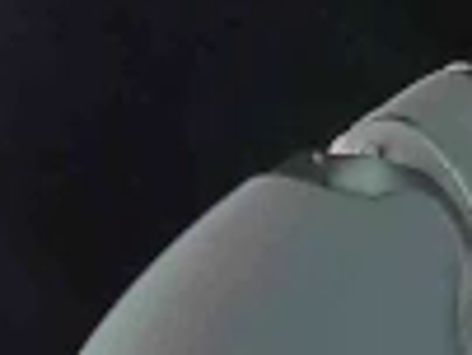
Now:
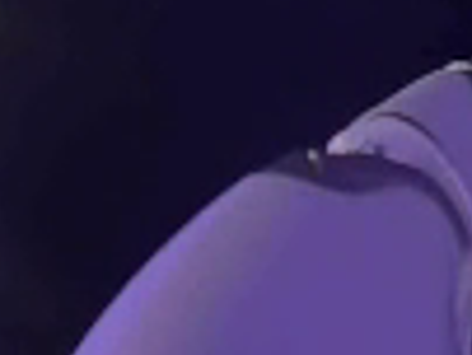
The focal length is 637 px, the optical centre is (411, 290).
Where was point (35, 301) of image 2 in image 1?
[28, 304]
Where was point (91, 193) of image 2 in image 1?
[90, 202]
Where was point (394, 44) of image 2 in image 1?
[397, 81]
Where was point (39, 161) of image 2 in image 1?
[40, 165]
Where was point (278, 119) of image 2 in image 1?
[279, 145]
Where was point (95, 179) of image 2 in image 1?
[95, 189]
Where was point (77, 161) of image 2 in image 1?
[77, 168]
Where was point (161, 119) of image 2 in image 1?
[163, 135]
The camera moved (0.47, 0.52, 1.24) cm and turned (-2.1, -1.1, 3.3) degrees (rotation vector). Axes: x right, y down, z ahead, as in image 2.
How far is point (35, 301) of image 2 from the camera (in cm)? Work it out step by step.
Match in image 1: (28, 304)
Lens distortion: too large to triangulate
Depth by eye ≈ 83.3 cm
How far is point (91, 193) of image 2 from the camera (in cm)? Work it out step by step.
Match in image 1: (90, 202)
Lens distortion: too large to triangulate
Depth by eye ≈ 83.0 cm
